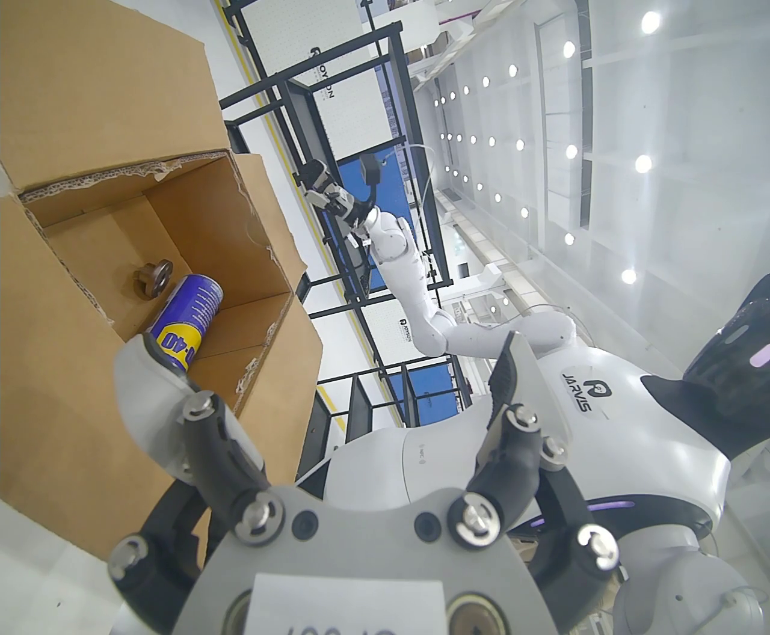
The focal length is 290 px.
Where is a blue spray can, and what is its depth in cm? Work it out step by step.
Position in the image: (186, 319)
Endpoints: (167, 306), (206, 330)
Size in pixels = √((206 − 167)² + (330 − 306)²) = 46 px
Actual size ≈ 5.7 cm
Depth = focal length × actual size ÷ size in pixels = 290 × 5.7 ÷ 46 = 35.9 cm
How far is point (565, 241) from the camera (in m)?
4.912
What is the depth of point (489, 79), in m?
4.978
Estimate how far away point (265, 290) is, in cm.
49.4
